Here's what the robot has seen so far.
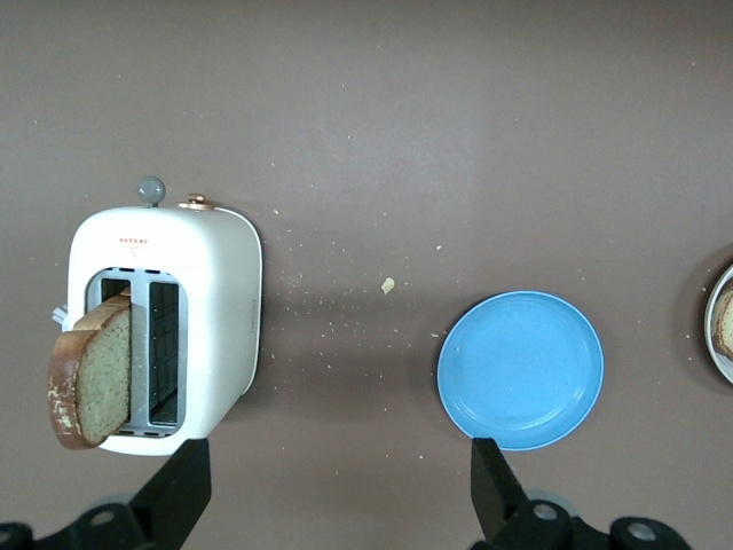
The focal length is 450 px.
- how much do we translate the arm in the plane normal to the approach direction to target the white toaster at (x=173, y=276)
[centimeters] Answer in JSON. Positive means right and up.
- {"right_cm": -15.5, "up_cm": 4.7}
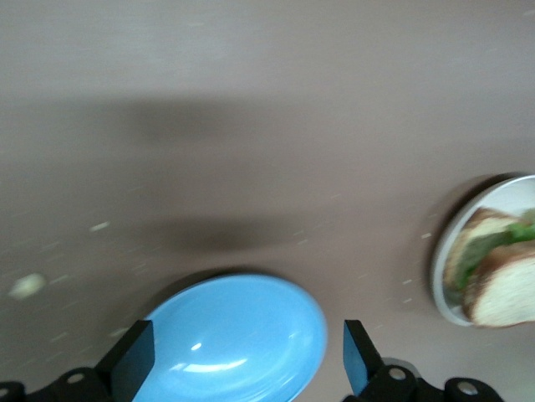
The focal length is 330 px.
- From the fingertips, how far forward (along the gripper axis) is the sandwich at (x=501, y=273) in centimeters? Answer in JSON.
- {"estimate_cm": 16.4}
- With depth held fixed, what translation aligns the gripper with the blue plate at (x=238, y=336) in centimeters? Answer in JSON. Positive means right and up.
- {"right_cm": -2.3, "up_cm": -8.9}
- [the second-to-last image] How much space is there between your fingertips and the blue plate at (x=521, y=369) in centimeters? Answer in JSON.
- {"estimate_cm": 42.8}
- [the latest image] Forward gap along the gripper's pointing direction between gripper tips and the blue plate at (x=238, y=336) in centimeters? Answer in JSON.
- {"estimate_cm": 16.3}
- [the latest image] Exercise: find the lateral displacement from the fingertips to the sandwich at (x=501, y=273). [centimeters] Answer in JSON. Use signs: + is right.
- {"right_cm": 24.8}
